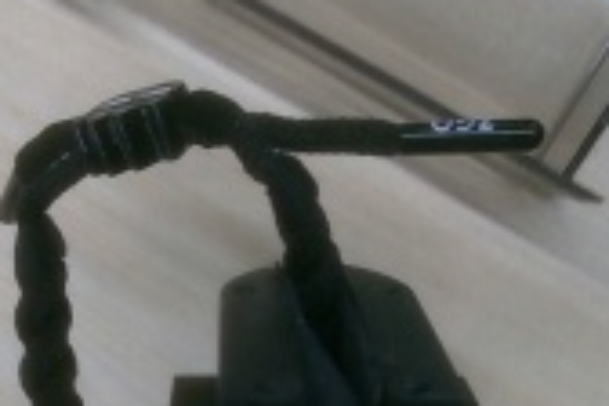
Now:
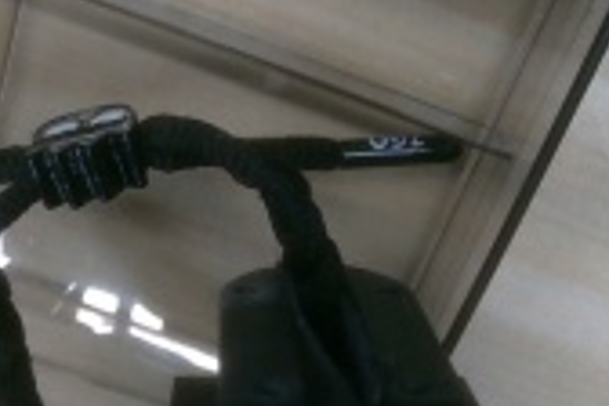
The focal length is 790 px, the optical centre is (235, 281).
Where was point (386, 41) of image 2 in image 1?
out of view
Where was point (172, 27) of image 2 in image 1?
out of view
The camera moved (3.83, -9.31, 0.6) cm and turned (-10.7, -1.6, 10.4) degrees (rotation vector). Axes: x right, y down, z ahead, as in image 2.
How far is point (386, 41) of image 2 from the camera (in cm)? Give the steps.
Same point in image 1: out of view, so can't triangulate
Depth ~ 11.5 cm
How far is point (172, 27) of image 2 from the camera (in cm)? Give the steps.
Same point in image 1: out of view, so can't triangulate
Depth ~ 11.7 cm
